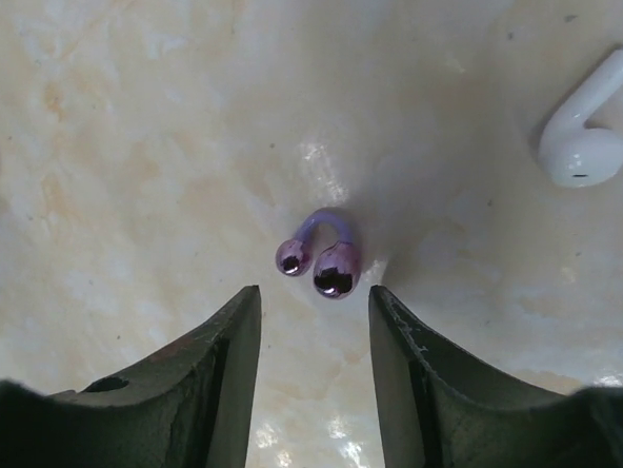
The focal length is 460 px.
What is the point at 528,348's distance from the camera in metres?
0.138

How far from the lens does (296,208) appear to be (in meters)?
0.156

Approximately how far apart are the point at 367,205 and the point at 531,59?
6.0 centimetres

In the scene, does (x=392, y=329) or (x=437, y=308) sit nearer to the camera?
(x=392, y=329)

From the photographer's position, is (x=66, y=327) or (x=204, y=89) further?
(x=66, y=327)

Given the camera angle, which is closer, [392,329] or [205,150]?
[392,329]

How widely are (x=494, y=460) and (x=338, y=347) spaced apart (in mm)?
127

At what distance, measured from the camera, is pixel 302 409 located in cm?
19.7

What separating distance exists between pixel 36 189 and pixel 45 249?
35 mm

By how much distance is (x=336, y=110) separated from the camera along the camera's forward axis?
0.135 metres

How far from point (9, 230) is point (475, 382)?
258 mm

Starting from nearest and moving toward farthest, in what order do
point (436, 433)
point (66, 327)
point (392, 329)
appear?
point (436, 433), point (392, 329), point (66, 327)

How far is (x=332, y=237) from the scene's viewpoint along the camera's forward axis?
154 mm

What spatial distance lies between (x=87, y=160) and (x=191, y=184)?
0.181ft

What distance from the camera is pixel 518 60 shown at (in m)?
0.108

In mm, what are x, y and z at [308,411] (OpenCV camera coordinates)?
(-1, 76, 196)

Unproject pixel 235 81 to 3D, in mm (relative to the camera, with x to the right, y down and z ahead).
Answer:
(-24, -49, 147)

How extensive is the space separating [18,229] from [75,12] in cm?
12.9

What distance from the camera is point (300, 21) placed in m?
0.129

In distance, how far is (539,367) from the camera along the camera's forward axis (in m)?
0.138

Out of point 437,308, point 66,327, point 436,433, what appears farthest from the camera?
point 66,327

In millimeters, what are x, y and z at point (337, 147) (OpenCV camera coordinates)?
(8, -27, 140)

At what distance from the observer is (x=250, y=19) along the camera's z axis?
136mm
